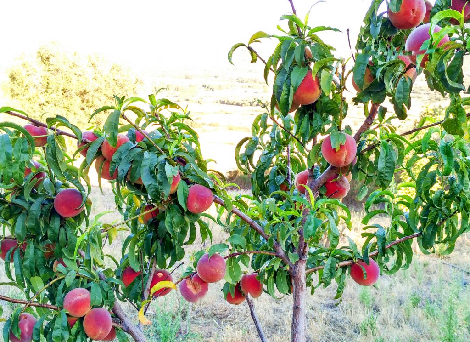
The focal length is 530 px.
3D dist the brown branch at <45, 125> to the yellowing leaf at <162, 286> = 0.47 m
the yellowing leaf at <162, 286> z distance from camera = 1.29 m
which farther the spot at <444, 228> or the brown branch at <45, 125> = The spot at <444, 228>
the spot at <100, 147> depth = 1.27 m
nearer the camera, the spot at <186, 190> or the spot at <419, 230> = The spot at <186, 190>
